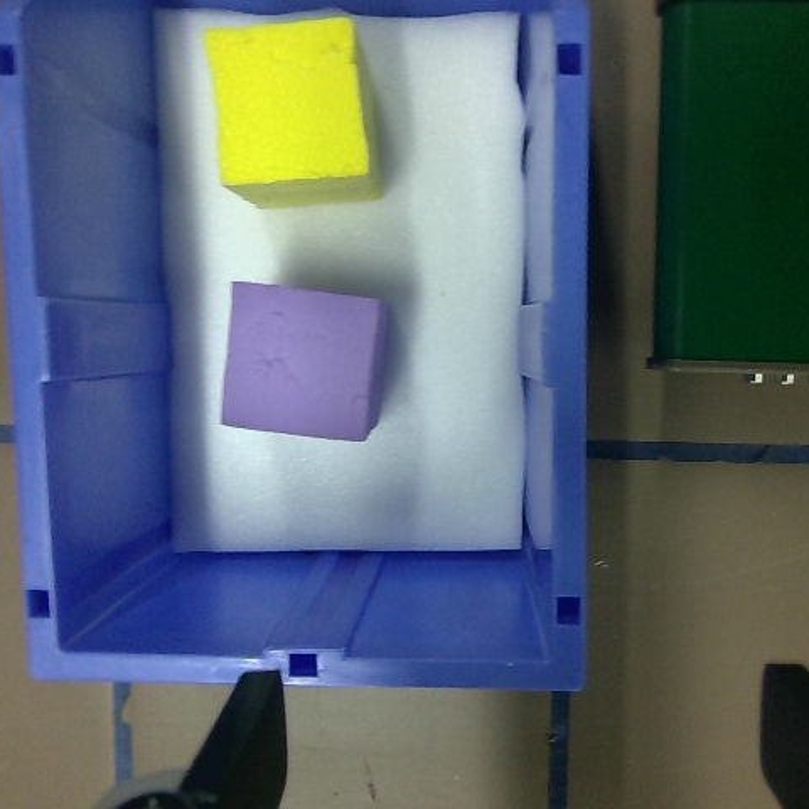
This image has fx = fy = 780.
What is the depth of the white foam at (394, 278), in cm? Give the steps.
True size ≈ 16.3 cm
Endpoints: (167, 280), (521, 278)
Apparent size = √((521 - 167)² + (280 - 278)²) = 354 px
Depth = focal length · true size / apparent size = 780 · 16.3 / 354 = 35.9 cm
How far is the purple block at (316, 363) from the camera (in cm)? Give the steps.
True size ≈ 6.3 cm
Endpoints: (228, 354), (382, 370)
Apparent size = √((382 - 228)² + (370 - 354)²) = 155 px
Depth = focal length · true size / apparent size = 780 · 6.3 / 155 = 31.7 cm
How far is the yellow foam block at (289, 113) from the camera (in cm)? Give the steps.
True size ≈ 5.8 cm
Endpoints: (220, 121), (366, 106)
Apparent size = √((366 - 220)² + (121 - 106)²) = 147 px
Depth = focal length · true size / apparent size = 780 · 5.8 / 147 = 30.8 cm
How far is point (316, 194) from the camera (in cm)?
33.9
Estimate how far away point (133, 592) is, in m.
0.329
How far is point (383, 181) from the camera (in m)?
0.362
